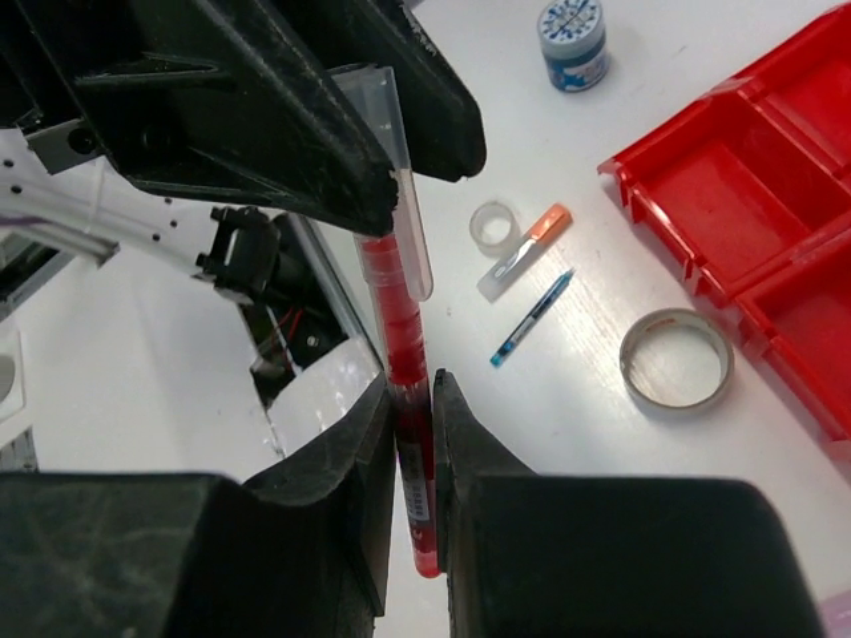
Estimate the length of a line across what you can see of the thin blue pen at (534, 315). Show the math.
True size: about 12.2 cm
Edge pixels: (493, 365), (573, 269)
Size in pixels = sqrt((573 - 493)^2 + (365 - 269)^2) = 125 px
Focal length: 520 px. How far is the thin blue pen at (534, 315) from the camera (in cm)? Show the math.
Distance = focal length * true size / size in pixels = 520 * 12.2 / 125 = 50.8 cm
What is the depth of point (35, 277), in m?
0.84
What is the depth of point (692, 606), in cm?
2.9
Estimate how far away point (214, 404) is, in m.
0.63
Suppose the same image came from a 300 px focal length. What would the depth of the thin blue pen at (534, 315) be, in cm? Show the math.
Distance = focal length * true size / size in pixels = 300 * 12.2 / 125 = 29.3 cm
